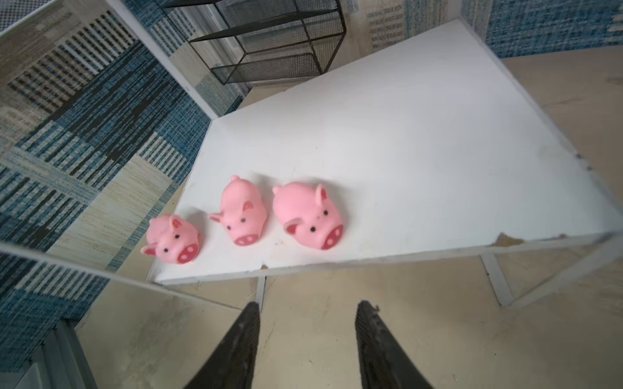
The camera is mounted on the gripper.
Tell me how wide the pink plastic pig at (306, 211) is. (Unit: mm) 30
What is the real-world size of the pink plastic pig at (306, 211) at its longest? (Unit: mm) 44
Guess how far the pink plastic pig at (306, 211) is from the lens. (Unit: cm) 12.2
